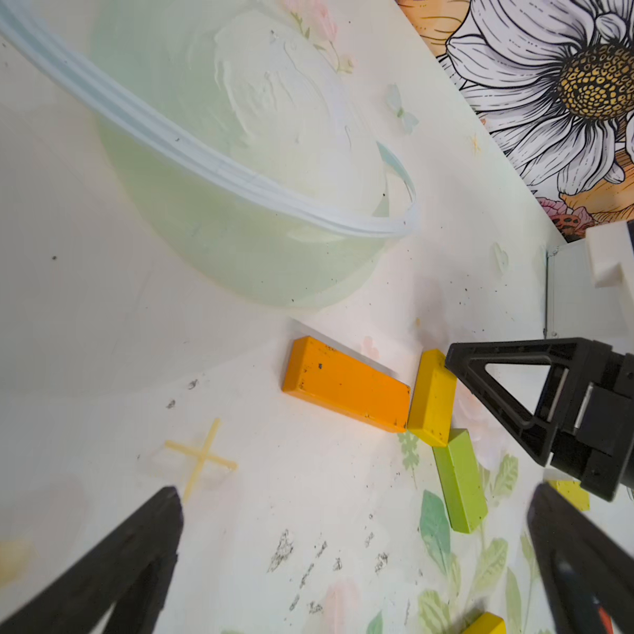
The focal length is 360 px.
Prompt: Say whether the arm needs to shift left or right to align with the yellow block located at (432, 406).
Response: Right.

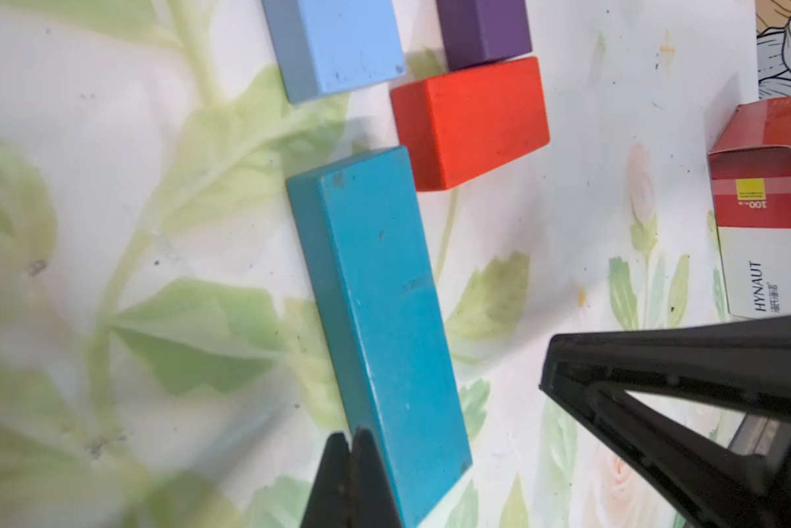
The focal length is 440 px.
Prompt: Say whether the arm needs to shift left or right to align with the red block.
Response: Right.

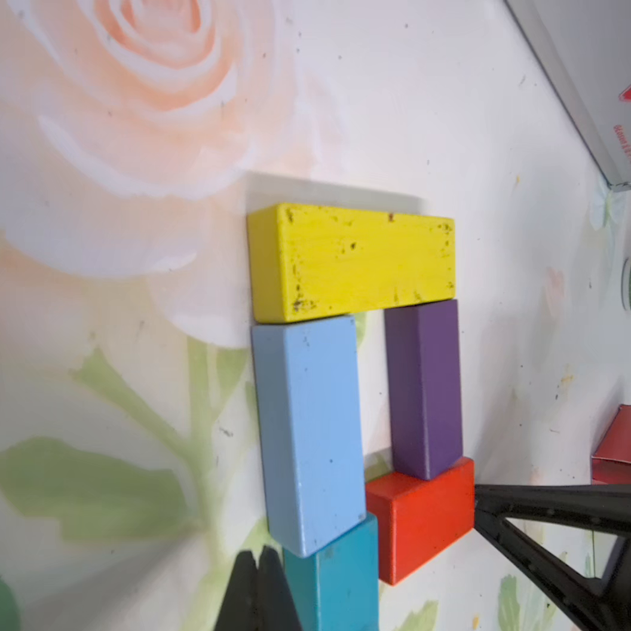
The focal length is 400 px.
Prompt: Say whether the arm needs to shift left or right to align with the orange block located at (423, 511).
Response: Right.

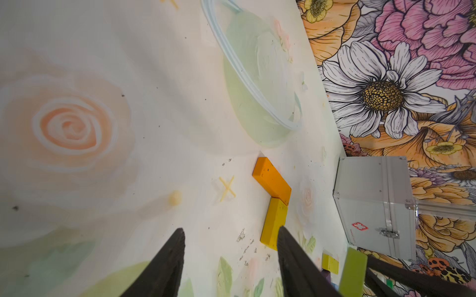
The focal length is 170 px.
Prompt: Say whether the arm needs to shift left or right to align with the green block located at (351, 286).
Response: Right.

